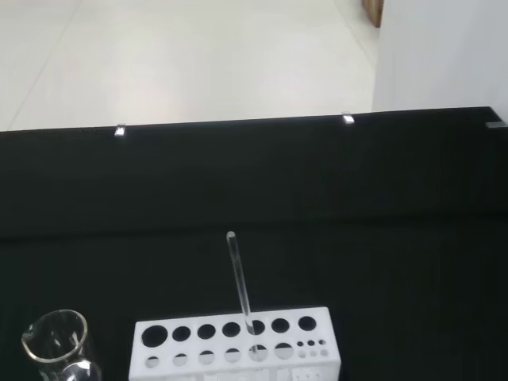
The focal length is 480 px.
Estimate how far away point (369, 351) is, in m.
0.634
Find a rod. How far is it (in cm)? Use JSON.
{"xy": [239, 281], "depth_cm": 49.6}
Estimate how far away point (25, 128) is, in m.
2.342
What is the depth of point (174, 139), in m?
1.017
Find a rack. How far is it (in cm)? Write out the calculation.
Pixel: (239, 344)
Opposite edges: (132, 343), (336, 343)
Apparent span = 336 − 132 = 204 px
True span ≈ 22.8 cm
Depth = focal length × true span / apparent span = 480 × 22.8 / 204 = 53.6 cm
